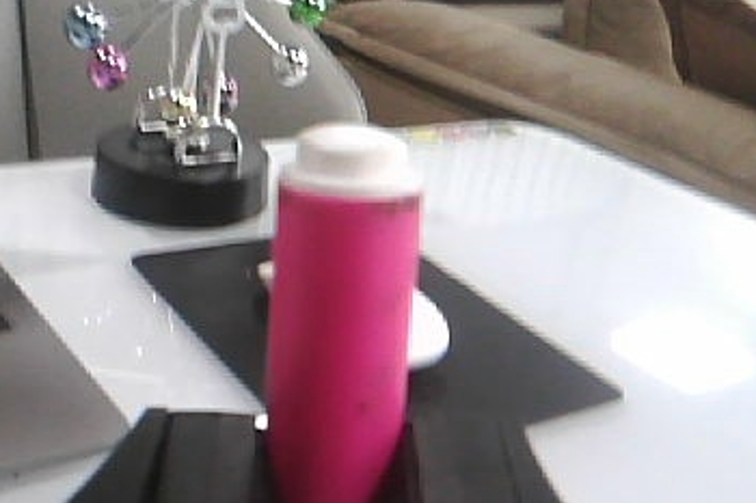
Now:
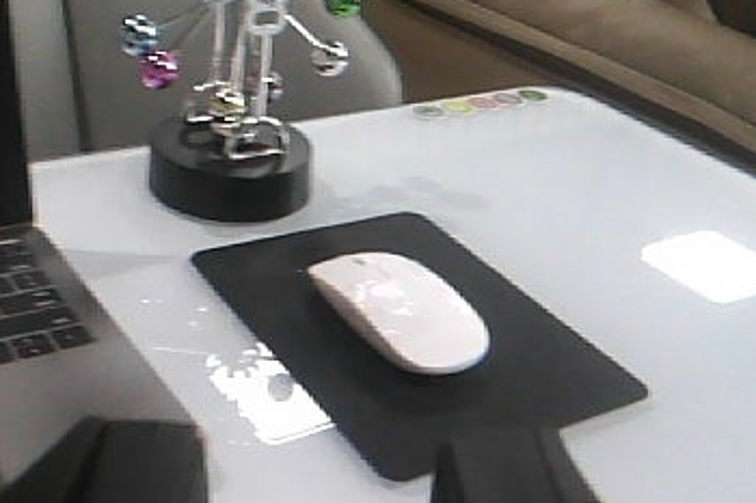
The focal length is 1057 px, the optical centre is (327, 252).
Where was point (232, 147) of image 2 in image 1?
[182, 152]
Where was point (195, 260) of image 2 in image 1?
[135, 261]
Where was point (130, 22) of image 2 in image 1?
[78, 10]
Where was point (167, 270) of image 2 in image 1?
[103, 271]
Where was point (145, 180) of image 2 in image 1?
[89, 187]
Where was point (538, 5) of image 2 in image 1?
[509, 67]
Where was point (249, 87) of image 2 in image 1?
[203, 92]
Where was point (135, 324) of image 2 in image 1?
[61, 318]
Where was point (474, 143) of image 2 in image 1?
[439, 167]
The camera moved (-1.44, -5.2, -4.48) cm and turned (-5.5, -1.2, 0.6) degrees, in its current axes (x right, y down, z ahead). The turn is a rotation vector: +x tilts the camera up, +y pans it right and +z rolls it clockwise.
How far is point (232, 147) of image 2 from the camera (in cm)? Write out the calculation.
Same point in image 1: (182, 152)
Lens distortion: small
Without the rotation = (182, 152) rotated by (5.5, 1.2, -0.6) degrees = (201, 50)
Disparity in y = 50 - 147 = -97 px
Pixels from centre = 50 - 252 = -202 px
Depth = (focal length * move down - pixels from centre * move ahead) / disparity = (1057 * (-5.2) - (-202) * (-4.48)) / (-97) = (-5496.4 - 904.96) / (-97) = -6401.36 / (-97) = 66.0 cm
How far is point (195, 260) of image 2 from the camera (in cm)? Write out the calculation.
Same point in image 1: (135, 261)
Lens distortion: small
Without the rotation = (135, 261) rotated by (5.5, 1.2, -0.6) degrees = (157, 161)
Disparity in y = 161 - 260 = -99 px
Pixels from centre = 161 - 252 = -91 px
Depth = (focal length * move down - pixels from centre * move ahead) / disparity = (1057 * (-5.2) - (-91) * (-4.48)) / (-99) = (-5496.4 - 407.68) / (-99) = -5904.08 / (-99) = 59.6 cm
